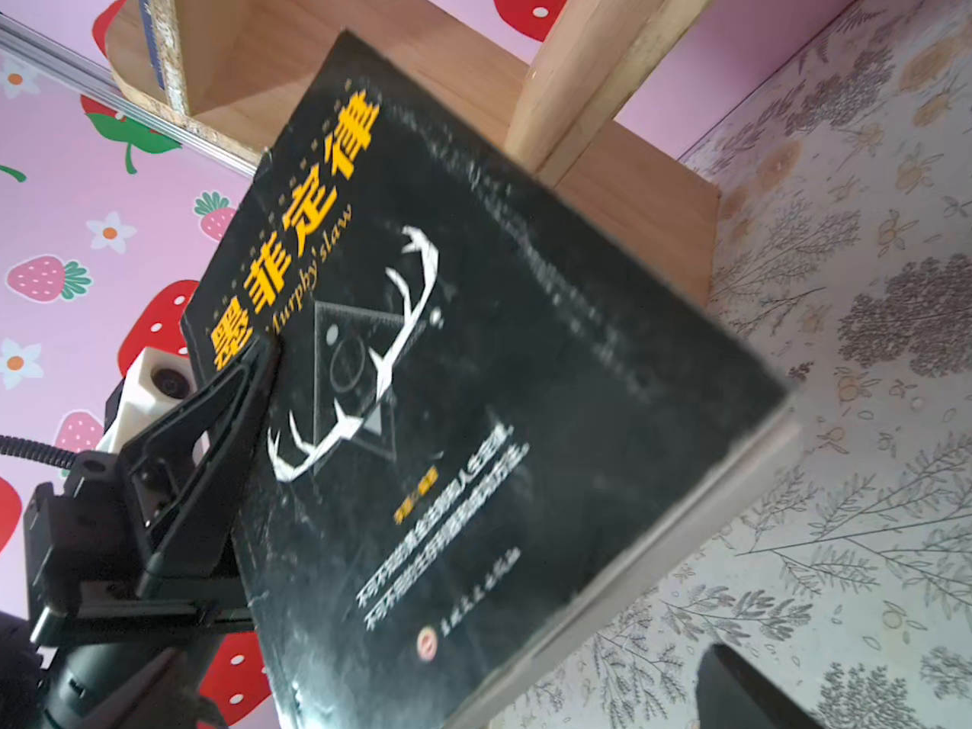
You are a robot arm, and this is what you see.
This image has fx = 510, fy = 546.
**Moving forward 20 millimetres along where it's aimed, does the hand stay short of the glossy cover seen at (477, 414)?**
yes

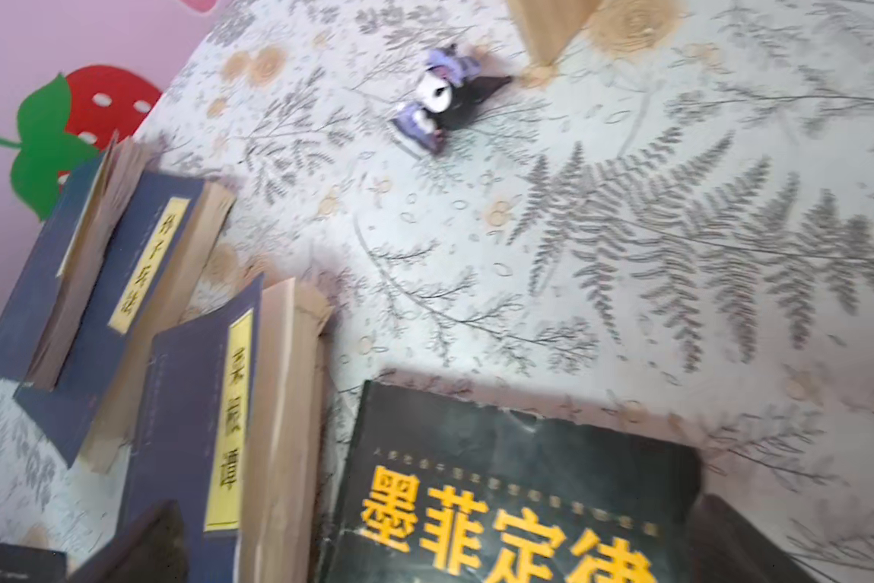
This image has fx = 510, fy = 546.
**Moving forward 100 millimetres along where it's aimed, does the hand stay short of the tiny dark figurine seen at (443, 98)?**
yes

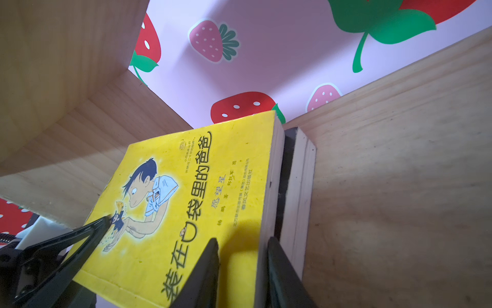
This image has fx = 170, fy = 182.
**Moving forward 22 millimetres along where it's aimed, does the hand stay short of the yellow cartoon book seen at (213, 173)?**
yes

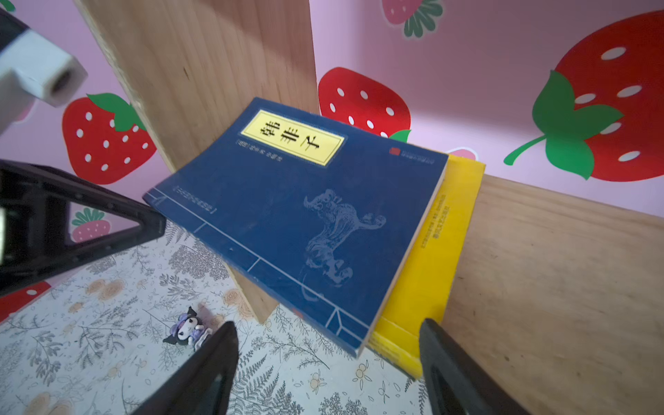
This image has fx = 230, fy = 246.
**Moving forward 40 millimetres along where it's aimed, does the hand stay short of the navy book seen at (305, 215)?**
yes

